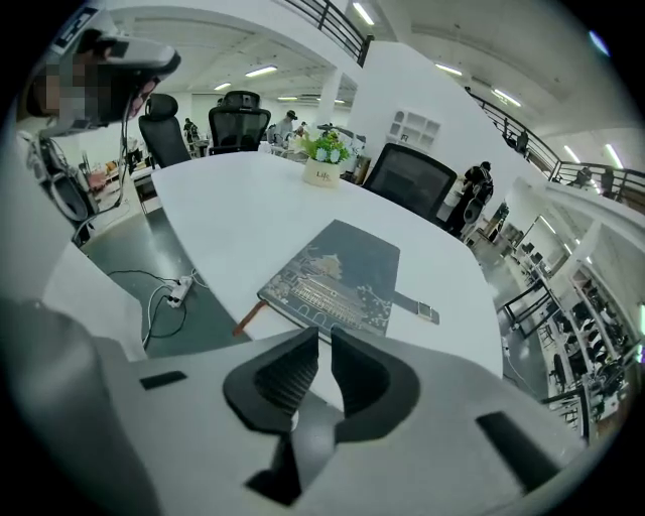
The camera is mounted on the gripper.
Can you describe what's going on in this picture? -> A black gripper is held over a white table with a dark, building-patterned notebook and a small potted plant on it. Around the table are black office chairs, and a large, bright workspace with a few people and an upper railing stretches out behind. Someone with a blurred face is at the upper left, near a piece of equipment.
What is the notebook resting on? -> It is resting on a smooth white table.
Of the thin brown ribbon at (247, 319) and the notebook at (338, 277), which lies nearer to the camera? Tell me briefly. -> The thin brown ribbon.
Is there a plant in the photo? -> Yes, a small potted one.
